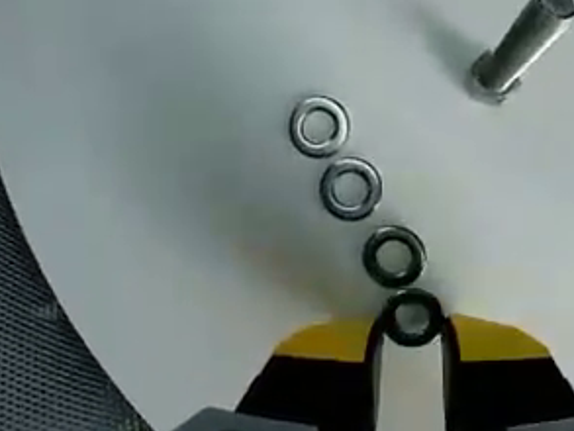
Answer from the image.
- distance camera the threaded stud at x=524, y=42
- 7.5 centimeters
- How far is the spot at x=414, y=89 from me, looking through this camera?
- 12.1 centimeters
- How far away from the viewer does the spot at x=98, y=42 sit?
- 15.3 centimeters
